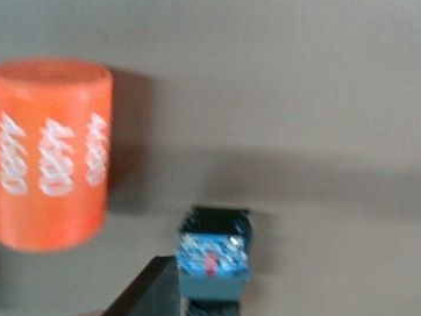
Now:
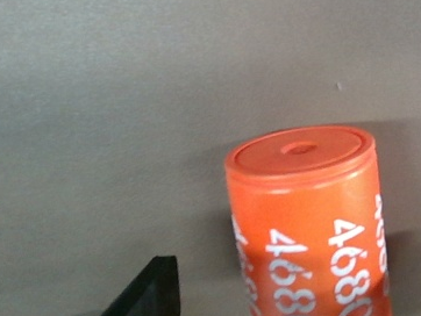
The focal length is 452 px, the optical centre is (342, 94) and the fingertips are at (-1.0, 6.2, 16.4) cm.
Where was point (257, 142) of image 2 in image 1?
[30, 60]
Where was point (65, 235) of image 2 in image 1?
out of view
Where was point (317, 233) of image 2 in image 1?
[37, 126]
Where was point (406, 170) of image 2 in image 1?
[148, 110]
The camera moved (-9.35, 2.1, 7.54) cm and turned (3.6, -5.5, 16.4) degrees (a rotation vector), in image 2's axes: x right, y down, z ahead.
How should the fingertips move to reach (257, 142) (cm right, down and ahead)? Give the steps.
Match in image 1: (30, 60)
Lens distortion: small
With the camera's turn undone = (30, 60) rotated by (-3.6, 5.5, -16.4) degrees = (96, 168)
Parallax in x = 96 - 257 = -161 px
Pixels from centre = 96 - 342 = -246 px
Depth = (focal length * move right - pixels from centre * move ahead) / parallax = (452 * (-9.35) - (-246) * 7.54) / (-161) = (-4226.2 - (-1854.84)) / (-161) = -2371.36 / (-161) = 14.7 cm
Right of the camera = (x - centre x) * depth / focal length = (257 - 342) * 14.7 / 452 = -2.8 cm
Down from the camera = (y - centre y) * depth / focal length = (142 - 94) * 14.7 / 452 = 1.6 cm
Offset = (right, down, depth) - fingertips = (-2.8, 1.6, 14.7) - (-1.0, 6.2, 16.4) = (-1.8, -4.6, -1.7) cm
Is that point where the fingertips would close? no
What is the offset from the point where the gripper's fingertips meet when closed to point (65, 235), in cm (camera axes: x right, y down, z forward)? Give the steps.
Match in image 1: out of view, so can't triangulate
Depth ≈ 16.4 cm
Right of the camera = (x - centre x) * depth / focal length = (65 - 342) * 16.4 / 452 = -10.1 cm
Down from the camera = (y - centre y) * depth / focal length = (235 - 94) * 16.4 / 452 = 5.1 cm
Offset = (right, down, depth) - fingertips = (-10.1, 5.1, 16.4) - (-1.0, 6.2, 16.4) = (-9.1, -1.1, 0.0) cm
Is that point where the fingertips would close? no
